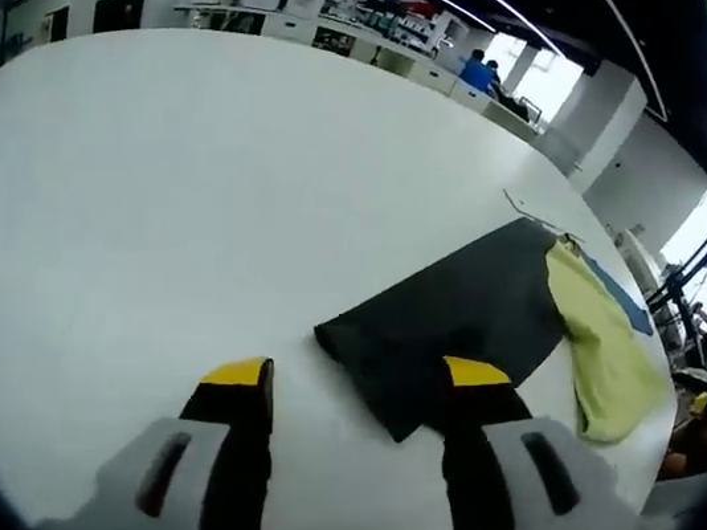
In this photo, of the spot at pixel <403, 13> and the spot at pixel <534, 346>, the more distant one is the spot at pixel <403, 13>.
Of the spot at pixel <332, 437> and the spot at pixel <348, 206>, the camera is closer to the spot at pixel <332, 437>.
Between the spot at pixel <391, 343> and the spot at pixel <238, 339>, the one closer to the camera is the spot at pixel <238, 339>.
